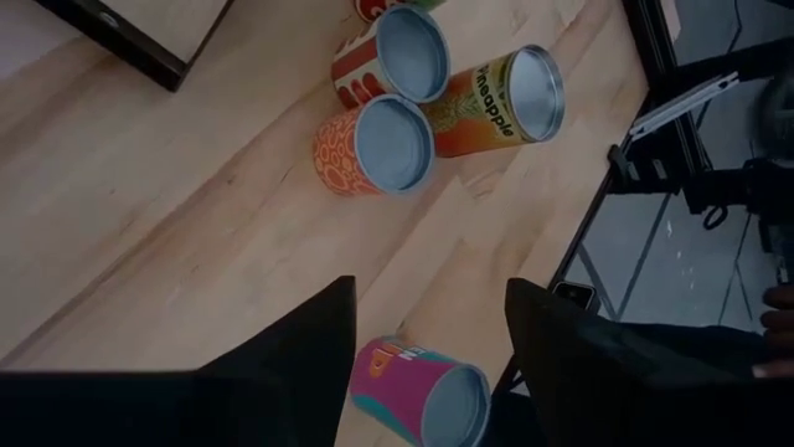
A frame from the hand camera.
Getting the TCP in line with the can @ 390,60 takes 2cm to the left and 7cm up.
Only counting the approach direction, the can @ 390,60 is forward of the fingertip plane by 18cm.
